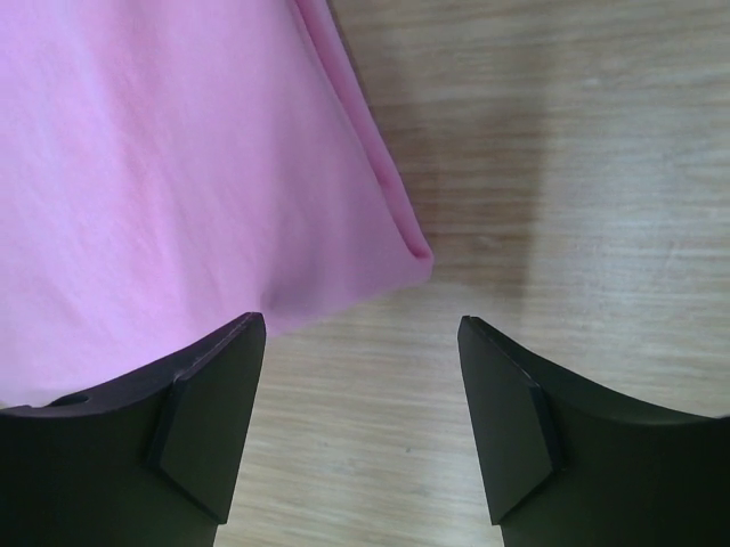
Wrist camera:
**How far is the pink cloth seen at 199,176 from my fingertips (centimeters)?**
8.0

